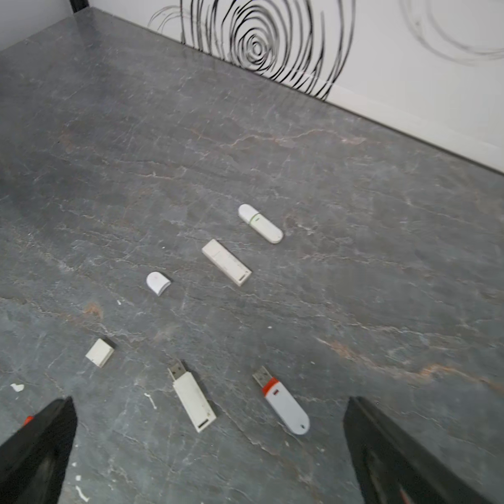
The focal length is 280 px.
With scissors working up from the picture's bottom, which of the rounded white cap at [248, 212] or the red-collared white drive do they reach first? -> the red-collared white drive
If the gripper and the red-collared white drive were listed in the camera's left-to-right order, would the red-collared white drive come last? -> yes
